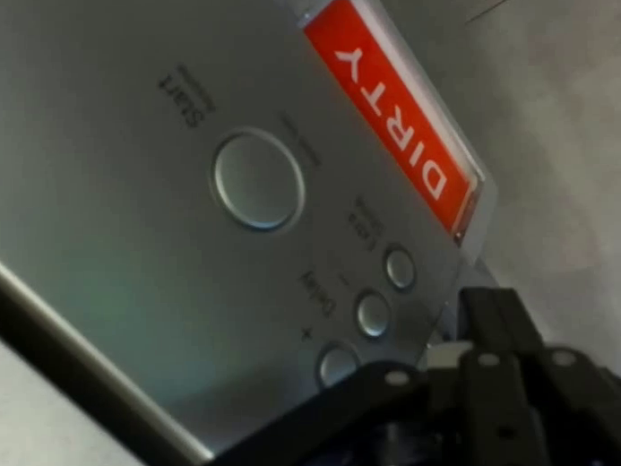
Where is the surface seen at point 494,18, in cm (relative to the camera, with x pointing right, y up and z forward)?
(21.2, 24.8, 74.7)

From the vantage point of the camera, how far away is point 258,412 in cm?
12.7

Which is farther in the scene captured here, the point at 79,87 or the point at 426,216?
the point at 426,216

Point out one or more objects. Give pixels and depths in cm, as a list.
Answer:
- large round Start button (259, 180): 13.8 cm
- panel (66, 56): 11.9 cm
- small round buttons (374, 314): 15.0 cm
- red DIRTY sign (393, 114): 19.2 cm

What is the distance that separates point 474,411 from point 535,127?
77.8cm

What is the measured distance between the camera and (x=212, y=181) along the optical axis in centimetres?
13.2

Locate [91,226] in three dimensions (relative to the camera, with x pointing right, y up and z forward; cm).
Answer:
(-3.7, 0.1, 11.6)

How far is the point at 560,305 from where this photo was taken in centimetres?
98.5

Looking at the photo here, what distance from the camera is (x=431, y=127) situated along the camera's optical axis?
0.677 feet

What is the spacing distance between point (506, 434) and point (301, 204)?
2.72 inches

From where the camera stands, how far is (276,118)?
146mm

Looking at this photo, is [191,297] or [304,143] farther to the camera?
[304,143]

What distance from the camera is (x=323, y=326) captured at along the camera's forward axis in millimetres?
140

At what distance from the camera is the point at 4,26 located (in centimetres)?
11.4

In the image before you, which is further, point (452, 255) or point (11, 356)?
point (452, 255)

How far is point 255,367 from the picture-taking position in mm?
129

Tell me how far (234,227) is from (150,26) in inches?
1.64
